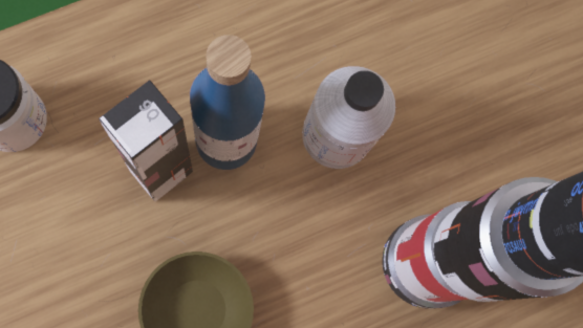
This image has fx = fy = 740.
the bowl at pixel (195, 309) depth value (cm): 67.7
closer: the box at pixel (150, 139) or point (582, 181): point (582, 181)
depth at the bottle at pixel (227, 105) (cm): 54.5
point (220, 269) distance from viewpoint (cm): 67.3
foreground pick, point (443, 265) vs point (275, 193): point (443, 265)
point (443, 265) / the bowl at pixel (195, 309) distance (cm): 24.6
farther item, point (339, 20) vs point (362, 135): point (339, 20)
